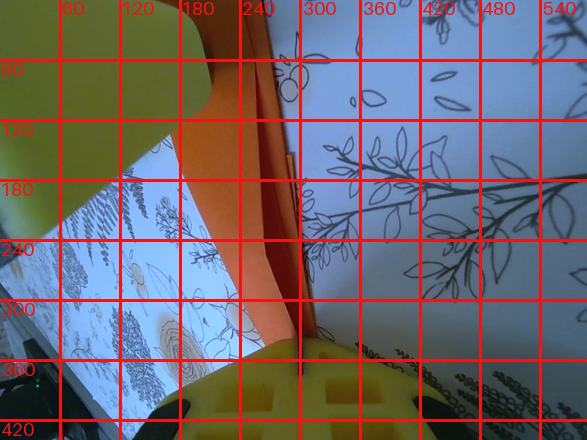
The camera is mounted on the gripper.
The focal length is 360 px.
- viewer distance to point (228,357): 12.3 cm
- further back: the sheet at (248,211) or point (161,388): point (161,388)
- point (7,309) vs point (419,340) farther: point (7,309)
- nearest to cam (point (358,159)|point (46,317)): point (358,159)
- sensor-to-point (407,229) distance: 6.7 cm
